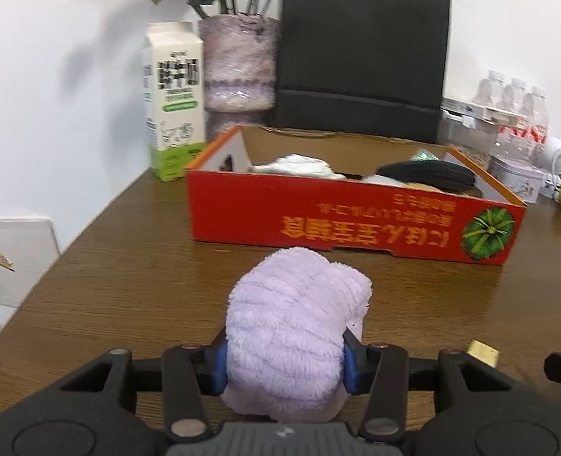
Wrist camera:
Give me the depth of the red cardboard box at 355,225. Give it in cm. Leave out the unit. 28.5
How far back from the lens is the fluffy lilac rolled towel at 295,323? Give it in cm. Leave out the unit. 11.8
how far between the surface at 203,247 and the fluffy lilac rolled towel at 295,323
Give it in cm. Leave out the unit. 20.1
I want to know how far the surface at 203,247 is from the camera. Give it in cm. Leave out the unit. 30.3
